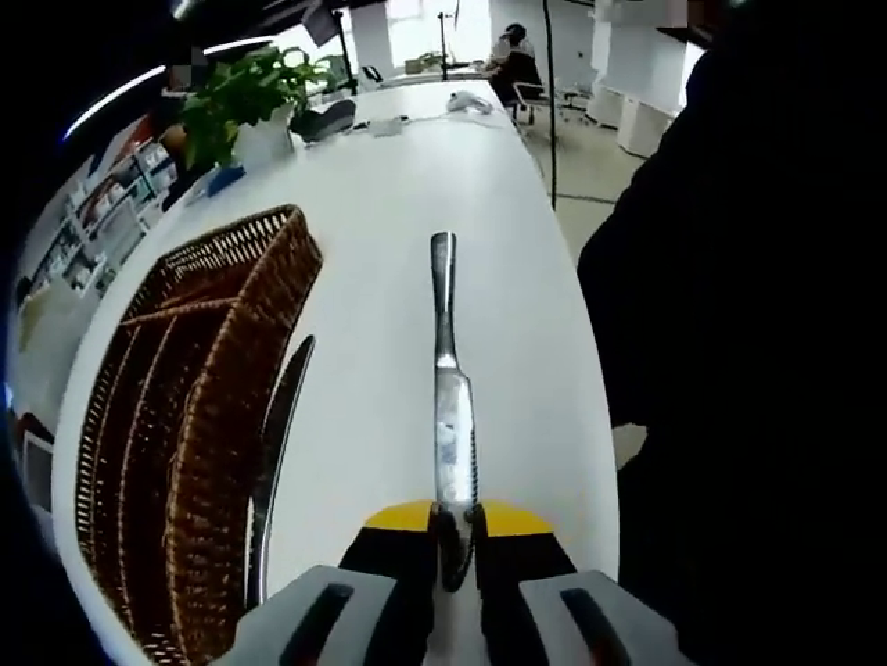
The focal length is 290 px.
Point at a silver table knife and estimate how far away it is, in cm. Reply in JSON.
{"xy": [453, 408], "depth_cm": 14.3}
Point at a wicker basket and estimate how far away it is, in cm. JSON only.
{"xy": [229, 271], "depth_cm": 21.0}
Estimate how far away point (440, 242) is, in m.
0.204
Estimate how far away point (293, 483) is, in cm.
12.5
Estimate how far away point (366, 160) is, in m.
0.330
